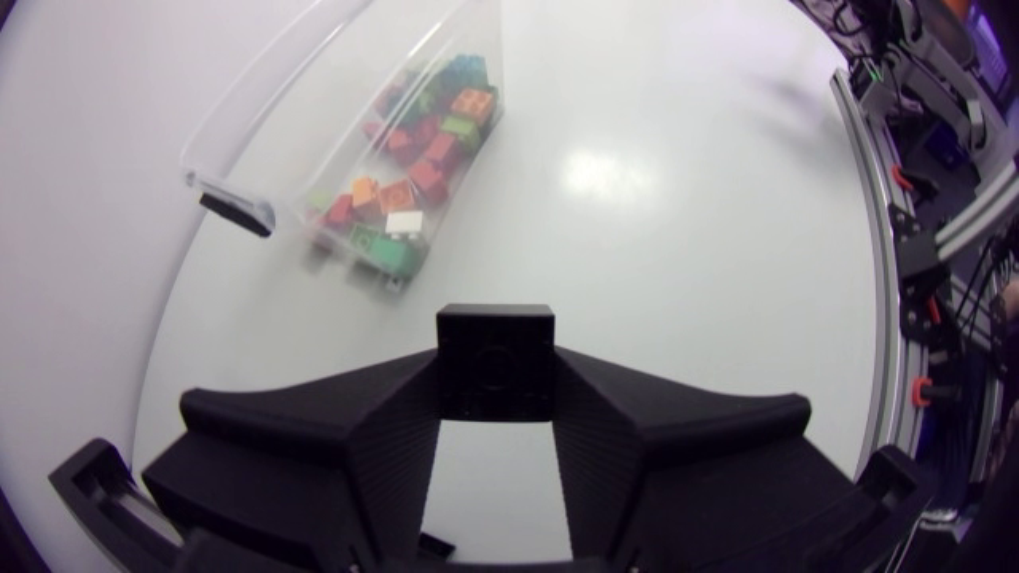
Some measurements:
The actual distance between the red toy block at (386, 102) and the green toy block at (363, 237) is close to 8.8 cm.
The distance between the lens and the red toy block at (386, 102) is 17.7 cm.
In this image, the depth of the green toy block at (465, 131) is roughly 30.8 cm.
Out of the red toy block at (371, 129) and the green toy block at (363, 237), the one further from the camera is the green toy block.
